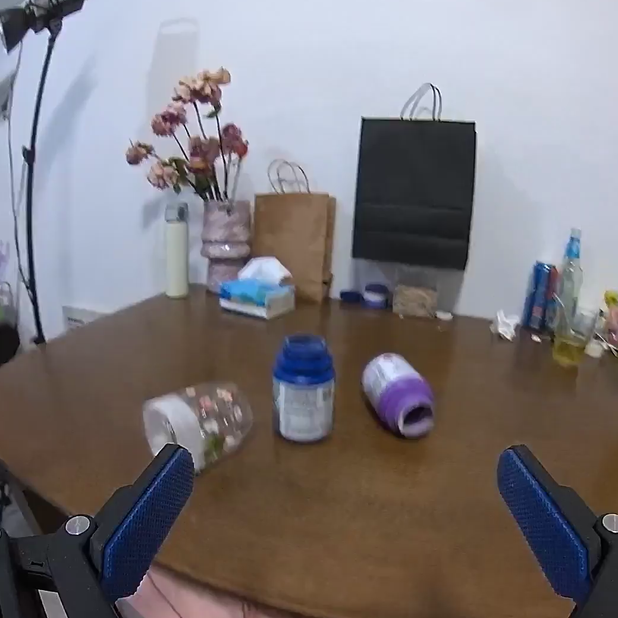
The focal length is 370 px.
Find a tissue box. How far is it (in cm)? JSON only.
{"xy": [244, 296], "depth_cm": 72.5}
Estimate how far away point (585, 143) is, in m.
0.665
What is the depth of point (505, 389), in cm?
50.1
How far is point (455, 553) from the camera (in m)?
0.233
